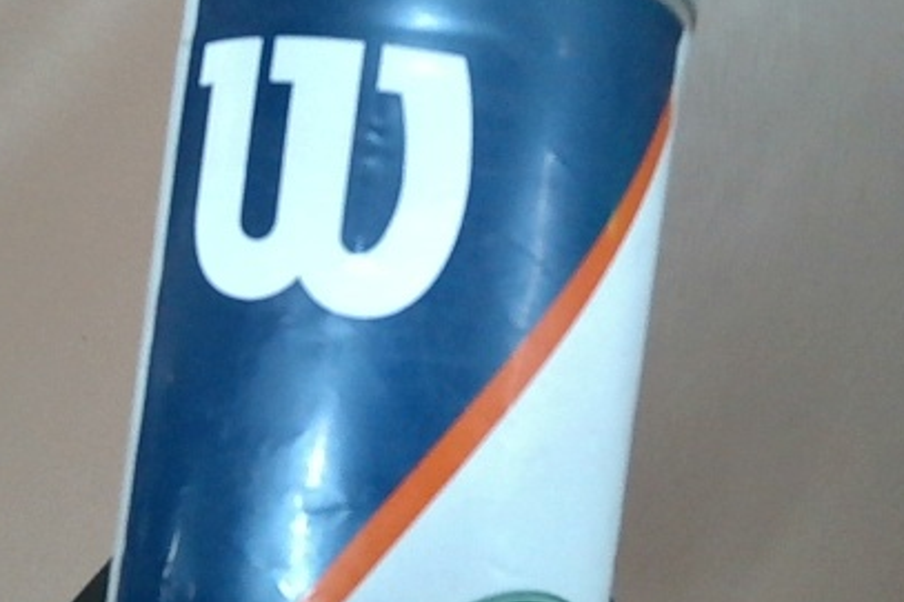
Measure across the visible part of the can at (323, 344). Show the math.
Actual span ≈ 6.2 cm
Edge pixels: (147, 322), (639, 386)
Span in pixels = √((639 - 147)² + (386 - 322)²) = 496 px
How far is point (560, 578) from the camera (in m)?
0.102
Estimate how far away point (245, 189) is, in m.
0.098
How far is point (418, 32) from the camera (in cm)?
9.3
